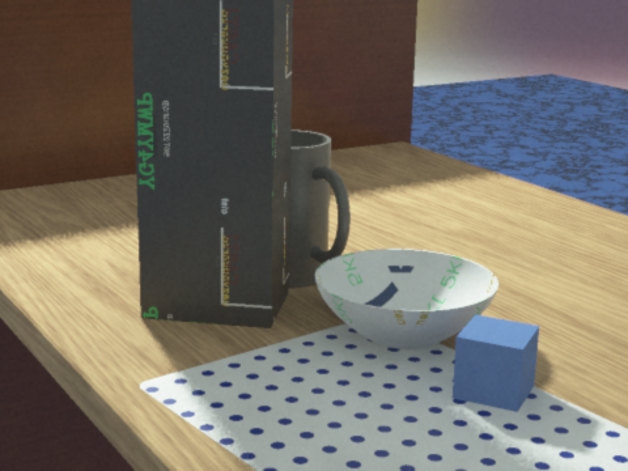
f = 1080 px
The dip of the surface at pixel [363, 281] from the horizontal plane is 49°.
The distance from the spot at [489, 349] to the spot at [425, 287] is 160 mm.
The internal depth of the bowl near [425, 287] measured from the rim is 38 mm.
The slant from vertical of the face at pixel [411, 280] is 41°.
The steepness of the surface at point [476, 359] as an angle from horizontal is 90°.
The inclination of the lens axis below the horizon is 18°.
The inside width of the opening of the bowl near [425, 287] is 126 mm.
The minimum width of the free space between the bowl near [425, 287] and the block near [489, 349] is 13 mm.
